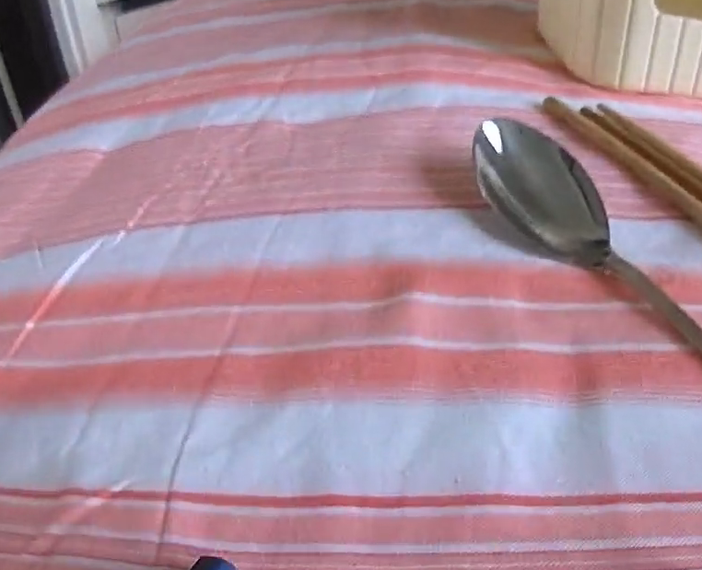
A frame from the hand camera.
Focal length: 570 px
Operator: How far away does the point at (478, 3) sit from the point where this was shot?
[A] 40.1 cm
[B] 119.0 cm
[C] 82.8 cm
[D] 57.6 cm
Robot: A
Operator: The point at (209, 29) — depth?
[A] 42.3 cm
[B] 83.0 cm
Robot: A
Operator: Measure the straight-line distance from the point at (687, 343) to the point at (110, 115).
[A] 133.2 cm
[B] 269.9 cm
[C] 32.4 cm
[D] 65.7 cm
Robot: C
